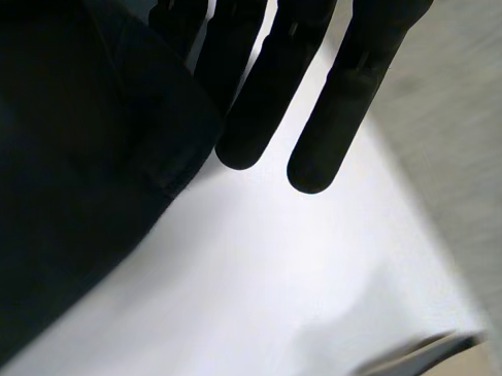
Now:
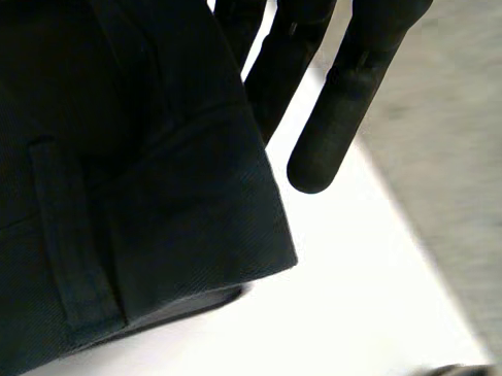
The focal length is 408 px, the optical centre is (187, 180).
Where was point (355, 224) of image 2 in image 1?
[359, 197]
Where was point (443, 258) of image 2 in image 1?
[448, 232]
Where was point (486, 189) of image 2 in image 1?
[493, 165]
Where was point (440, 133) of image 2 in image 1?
[450, 110]
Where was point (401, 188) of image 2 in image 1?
[409, 163]
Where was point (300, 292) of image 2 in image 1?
[301, 259]
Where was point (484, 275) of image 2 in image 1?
[487, 250]
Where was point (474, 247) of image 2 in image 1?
[479, 223]
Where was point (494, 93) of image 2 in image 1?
out of view
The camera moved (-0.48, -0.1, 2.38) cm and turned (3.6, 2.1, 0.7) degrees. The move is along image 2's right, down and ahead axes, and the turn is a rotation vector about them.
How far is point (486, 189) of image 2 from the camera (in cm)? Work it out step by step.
Same point in image 1: (493, 165)
Lens distortion: small
Corrected for the turn = (493, 165) rotated by (-3.6, -2.1, -0.7) degrees = (470, 187)
Disparity in x = 470 - 486 = -16 px
Pixels from centre = 470 - 187 = 283 px
Depth = (focal length * move right - pixels from centre * move ahead) / disparity = (408 * (-0.48) - 283 * 2.38) / (-16) = (-195.84 - 673.54) / (-16) = -869.38 / (-16) = 54.3 cm
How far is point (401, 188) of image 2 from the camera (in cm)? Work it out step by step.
Same point in image 1: (409, 163)
Lens distortion: small
Corrected for the turn = (409, 163) rotated by (-3.6, -2.1, -0.7) degrees = (390, 186)
Disparity in x = 390 - 401 = -11 px
Pixels from centre = 390 - 187 = 203 px
Depth = (focal length * move right - pixels from centre * move ahead) / disparity = (408 * (-0.48) - 203 * 2.38) / (-11) = (-195.84 - 483.14) / (-11) = -678.98 / (-11) = 61.7 cm
